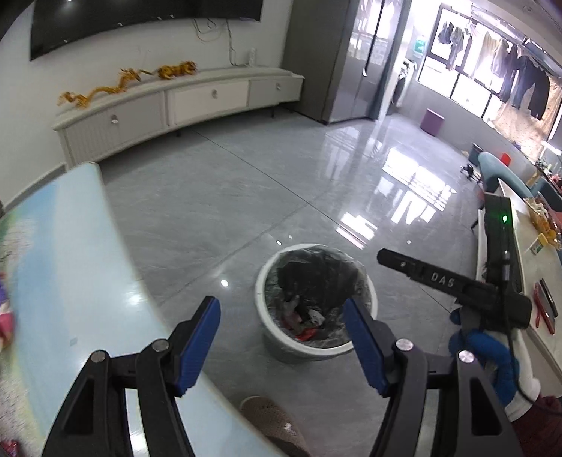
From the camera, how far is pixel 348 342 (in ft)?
1.187

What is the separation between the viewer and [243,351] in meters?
0.562

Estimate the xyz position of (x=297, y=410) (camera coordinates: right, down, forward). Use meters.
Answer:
(0.042, 0.474, 0.463)

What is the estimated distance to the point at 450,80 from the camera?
2296mm

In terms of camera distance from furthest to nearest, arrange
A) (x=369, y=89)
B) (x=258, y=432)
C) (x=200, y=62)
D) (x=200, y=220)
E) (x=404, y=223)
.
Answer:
(x=369, y=89), (x=200, y=62), (x=404, y=223), (x=200, y=220), (x=258, y=432)

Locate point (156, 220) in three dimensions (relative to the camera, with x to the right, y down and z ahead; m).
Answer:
(-0.496, -0.035, 0.827)

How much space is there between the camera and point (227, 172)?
1.112 metres

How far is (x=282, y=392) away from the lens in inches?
19.49

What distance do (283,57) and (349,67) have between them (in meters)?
0.611

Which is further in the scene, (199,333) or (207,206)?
(207,206)

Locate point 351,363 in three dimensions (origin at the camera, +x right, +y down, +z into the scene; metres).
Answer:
(0.207, 0.395, 0.573)

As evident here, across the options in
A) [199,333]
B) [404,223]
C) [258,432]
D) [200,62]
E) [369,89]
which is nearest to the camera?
[199,333]

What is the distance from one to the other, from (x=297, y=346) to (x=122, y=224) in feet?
2.734

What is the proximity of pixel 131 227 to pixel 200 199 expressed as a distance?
0.322 meters

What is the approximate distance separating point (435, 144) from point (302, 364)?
123.74 inches

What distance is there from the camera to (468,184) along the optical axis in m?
1.789

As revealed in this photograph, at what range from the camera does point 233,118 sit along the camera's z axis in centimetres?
162.8

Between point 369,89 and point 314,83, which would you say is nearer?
point 314,83

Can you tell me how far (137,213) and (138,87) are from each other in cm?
74.0

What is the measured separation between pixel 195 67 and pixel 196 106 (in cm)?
28.0

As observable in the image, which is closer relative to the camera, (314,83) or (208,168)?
(208,168)

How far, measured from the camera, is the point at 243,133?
145.4 cm

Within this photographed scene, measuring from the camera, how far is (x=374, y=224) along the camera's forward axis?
1022mm
